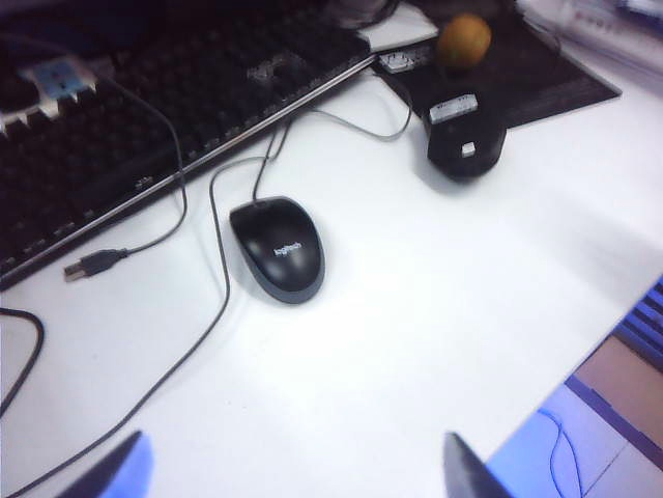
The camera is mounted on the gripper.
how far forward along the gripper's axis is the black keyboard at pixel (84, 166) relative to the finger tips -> 30.0 centimeters
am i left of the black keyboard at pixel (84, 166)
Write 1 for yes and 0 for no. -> 0
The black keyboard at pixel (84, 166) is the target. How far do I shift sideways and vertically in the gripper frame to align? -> left: 20.0 centimeters and down: 4.7 centimeters
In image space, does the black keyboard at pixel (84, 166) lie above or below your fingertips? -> above
